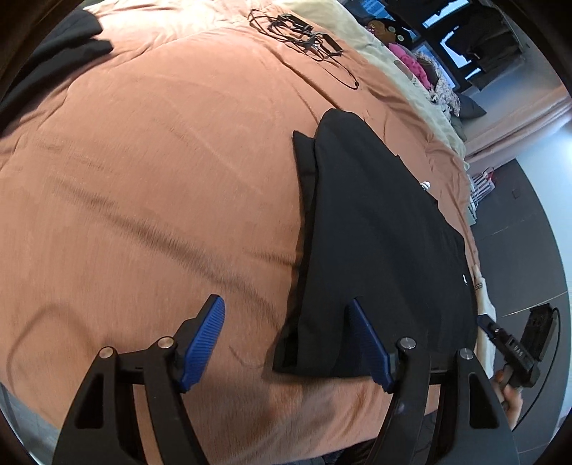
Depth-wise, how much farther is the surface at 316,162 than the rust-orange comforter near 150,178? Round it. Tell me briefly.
It's 3 in deeper.
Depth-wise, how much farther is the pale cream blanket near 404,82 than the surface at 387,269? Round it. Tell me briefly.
It's 21 in deeper.
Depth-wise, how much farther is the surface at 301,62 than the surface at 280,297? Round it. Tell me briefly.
It's 9 in deeper.
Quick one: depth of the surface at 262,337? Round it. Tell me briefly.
The depth is 5 in.
